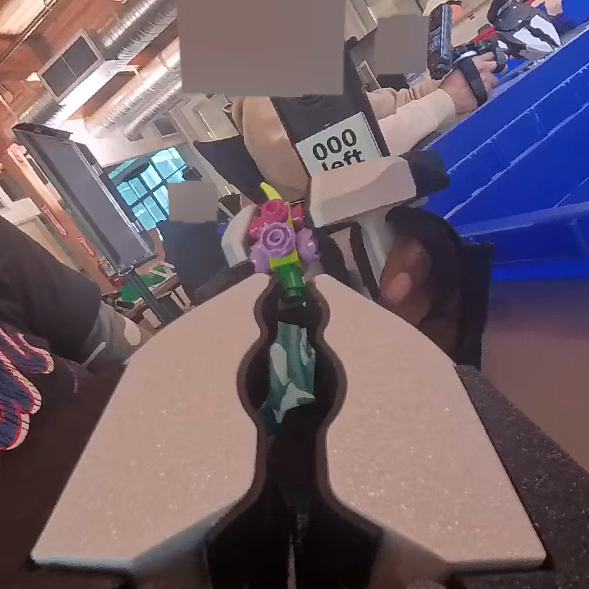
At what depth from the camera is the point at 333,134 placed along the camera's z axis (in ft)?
0.899

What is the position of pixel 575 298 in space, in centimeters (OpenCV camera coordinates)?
(15.7, 0.4, 28.7)

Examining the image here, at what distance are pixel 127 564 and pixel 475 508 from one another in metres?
0.046

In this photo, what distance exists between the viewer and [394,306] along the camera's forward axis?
189mm

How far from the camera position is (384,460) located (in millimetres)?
76

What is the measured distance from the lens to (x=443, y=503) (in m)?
0.070

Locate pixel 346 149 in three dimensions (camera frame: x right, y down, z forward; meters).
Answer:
(0.028, -0.074, 0.276)

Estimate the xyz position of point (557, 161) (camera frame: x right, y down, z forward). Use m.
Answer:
(0.215, -0.105, 0.424)

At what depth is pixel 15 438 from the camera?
0.247 m

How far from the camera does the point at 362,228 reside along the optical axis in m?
0.189

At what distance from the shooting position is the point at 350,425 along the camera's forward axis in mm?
82

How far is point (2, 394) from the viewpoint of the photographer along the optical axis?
0.260m

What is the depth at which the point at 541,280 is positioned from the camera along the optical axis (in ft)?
1.066
